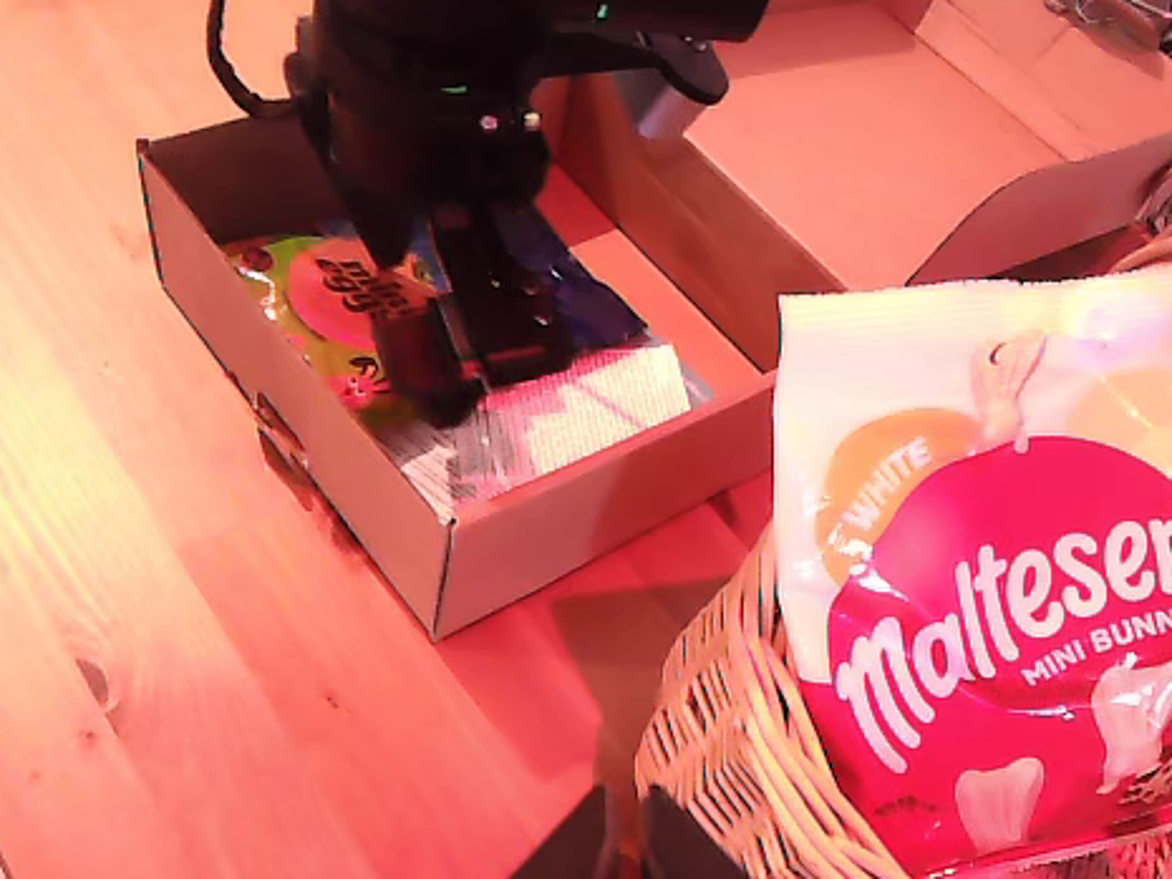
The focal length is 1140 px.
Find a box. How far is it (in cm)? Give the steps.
Position in the image: (921, 124)
Edge pixels: (627, 231), (1113, 35)
Apparent size = √((1113 - 627)² + (231 - 35)²) = 524 px
Actual size ≈ 26.5 cm
Depth = focal length × actual size / apparent size = 1140 × 26.5 / 524 = 57.7 cm
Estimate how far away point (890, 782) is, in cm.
27.6
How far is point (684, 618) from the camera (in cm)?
42.3
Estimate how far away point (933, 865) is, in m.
0.286
